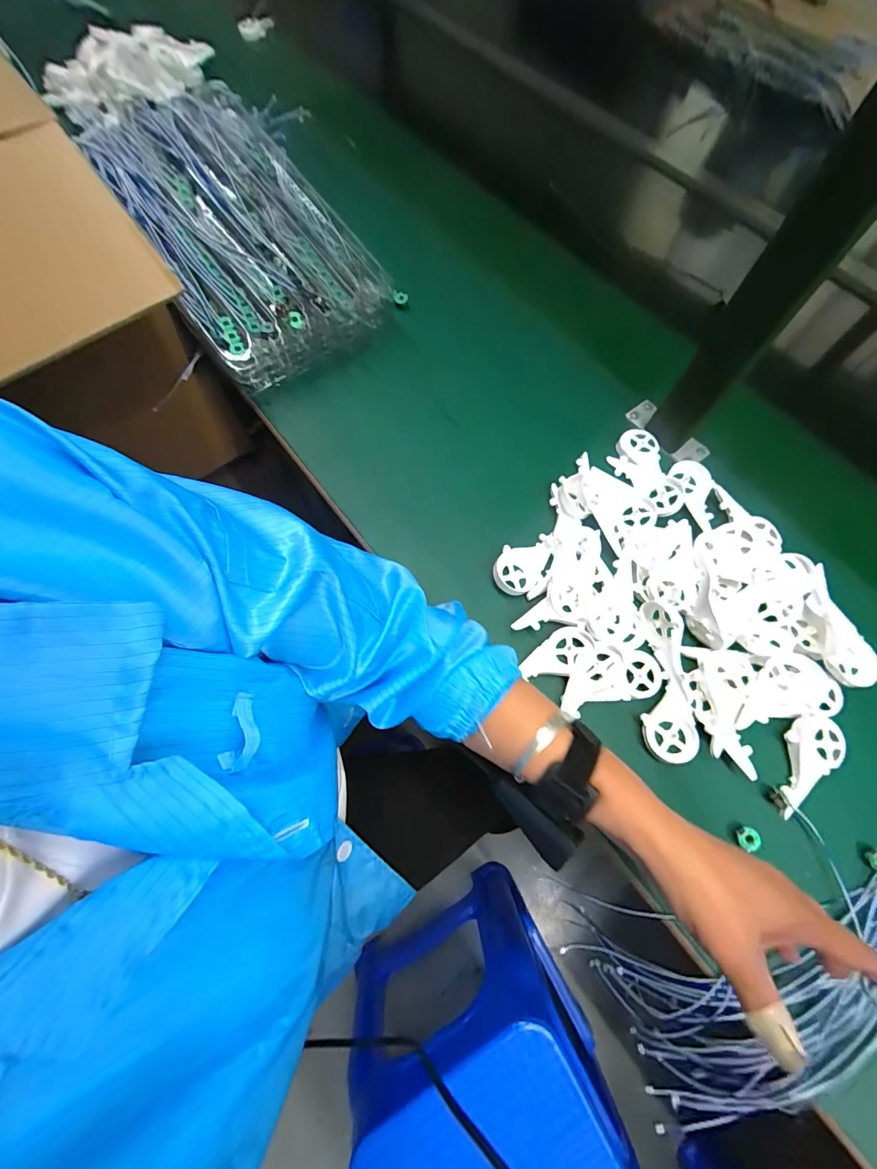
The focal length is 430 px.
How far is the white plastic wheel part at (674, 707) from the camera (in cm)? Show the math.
Edges: (651, 600), (674, 764)
Physical size ≈ 16.0 cm
Size in pixels = √((674 - 651)² + (764 - 600)²) = 166 px
Depth = focal length × physical size / size in pixels = 430 × 16.0 / 166 = 41.4 cm
